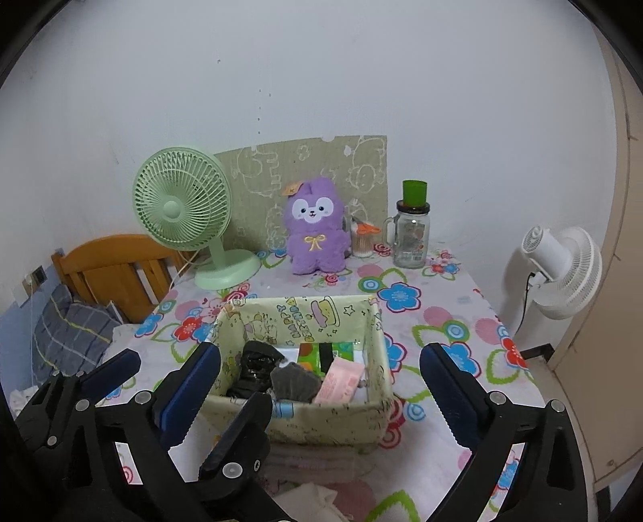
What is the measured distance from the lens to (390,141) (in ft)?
1.675

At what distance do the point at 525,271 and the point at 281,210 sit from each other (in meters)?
0.851

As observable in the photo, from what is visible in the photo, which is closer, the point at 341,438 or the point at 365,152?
the point at 341,438

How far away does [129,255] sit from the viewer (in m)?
0.663

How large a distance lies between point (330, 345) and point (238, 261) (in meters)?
0.362

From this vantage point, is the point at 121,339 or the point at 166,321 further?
the point at 121,339

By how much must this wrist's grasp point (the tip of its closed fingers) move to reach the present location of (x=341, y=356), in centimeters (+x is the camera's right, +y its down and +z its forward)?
(2.7, 6.6, 17.2)

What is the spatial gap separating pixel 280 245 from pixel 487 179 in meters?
0.611

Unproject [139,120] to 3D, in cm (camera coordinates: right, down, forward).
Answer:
(-51.7, -44.4, 46.0)

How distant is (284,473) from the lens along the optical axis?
0.651 feet

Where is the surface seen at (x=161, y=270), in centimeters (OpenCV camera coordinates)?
(-51.9, -1.4, 69.2)

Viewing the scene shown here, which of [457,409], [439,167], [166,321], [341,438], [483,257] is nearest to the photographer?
[457,409]

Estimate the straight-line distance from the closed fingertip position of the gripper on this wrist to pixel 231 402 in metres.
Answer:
0.121

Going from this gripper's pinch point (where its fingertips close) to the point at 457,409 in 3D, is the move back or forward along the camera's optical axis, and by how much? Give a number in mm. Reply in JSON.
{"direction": "back", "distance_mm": 59}

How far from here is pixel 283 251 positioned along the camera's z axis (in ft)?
2.122

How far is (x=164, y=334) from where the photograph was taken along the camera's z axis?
40.4 cm

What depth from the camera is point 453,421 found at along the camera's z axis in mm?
70

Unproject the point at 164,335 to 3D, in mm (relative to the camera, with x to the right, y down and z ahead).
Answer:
(-302, 116, 402)

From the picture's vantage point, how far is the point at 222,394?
0.250 metres

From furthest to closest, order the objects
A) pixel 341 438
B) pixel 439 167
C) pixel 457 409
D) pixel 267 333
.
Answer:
pixel 439 167 → pixel 267 333 → pixel 341 438 → pixel 457 409

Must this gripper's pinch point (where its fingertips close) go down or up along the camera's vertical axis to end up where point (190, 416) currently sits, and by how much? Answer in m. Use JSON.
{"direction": "down", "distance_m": 0.018}

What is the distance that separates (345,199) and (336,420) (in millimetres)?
517

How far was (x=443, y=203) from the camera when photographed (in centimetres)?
57.8

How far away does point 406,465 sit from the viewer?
0.637ft

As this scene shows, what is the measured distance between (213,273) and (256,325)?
28.2cm

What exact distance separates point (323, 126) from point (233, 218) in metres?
0.335

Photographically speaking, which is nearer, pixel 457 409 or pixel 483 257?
pixel 457 409
